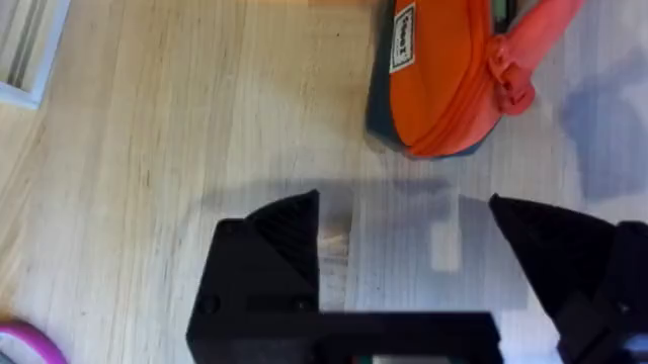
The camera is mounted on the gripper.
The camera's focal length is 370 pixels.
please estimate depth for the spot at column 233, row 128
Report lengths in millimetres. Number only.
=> 265
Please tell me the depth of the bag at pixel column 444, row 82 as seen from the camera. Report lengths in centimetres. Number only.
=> 19.1
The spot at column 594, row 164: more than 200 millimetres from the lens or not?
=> Yep
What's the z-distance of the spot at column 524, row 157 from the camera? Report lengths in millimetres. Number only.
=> 255
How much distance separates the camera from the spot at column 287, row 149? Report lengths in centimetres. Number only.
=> 26.2
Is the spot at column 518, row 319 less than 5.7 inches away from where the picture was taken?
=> Nope
